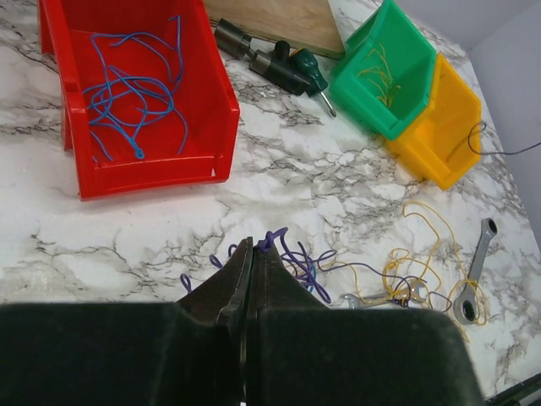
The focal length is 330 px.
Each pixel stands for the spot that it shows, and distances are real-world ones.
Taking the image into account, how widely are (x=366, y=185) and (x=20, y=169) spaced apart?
373 millimetres

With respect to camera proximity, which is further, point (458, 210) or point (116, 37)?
point (458, 210)

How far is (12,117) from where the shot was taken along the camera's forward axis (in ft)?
0.816

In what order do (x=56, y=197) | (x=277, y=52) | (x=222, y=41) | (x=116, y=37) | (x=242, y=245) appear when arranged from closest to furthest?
(x=242, y=245) → (x=56, y=197) → (x=116, y=37) → (x=222, y=41) → (x=277, y=52)

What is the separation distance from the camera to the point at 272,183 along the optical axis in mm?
362

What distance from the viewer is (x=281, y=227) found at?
0.350 meters

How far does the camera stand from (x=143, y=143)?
294mm

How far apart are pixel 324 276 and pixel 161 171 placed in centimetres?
20.3

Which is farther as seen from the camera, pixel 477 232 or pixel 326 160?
pixel 477 232

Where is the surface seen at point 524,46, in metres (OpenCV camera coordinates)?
(0.575, -0.367, 0.748)

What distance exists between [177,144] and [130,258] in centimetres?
11.4

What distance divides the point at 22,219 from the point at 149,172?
92 mm

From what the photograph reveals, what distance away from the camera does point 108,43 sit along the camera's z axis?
1.004 ft

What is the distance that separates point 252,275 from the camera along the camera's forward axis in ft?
0.325

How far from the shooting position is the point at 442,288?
464 mm

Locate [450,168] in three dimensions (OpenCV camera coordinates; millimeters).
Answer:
(272, -58, 501)

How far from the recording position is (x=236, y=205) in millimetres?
329

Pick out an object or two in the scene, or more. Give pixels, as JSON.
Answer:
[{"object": "cables", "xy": [297, 260]}]
